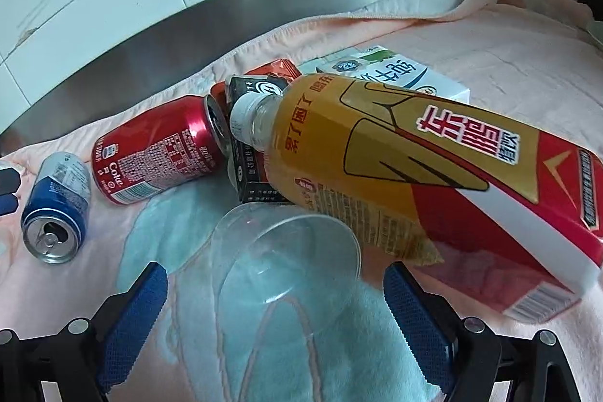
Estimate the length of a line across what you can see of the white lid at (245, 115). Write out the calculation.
Physical size ≈ 2.7 cm
Endpoints: (238, 139), (254, 92)
Size in pixels = √((254 − 238)² + (139 − 92)²) = 50 px
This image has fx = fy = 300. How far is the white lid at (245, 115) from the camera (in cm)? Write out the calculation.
Depth = focal length × physical size / size in pixels = 300 × 2.7 / 50 = 16.2 cm
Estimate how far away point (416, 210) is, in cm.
8.6
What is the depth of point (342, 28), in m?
0.346
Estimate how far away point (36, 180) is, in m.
0.219
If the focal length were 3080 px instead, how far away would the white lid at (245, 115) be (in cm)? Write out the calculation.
Depth = focal length × physical size / size in pixels = 3080 × 2.7 / 50 = 166.3 cm
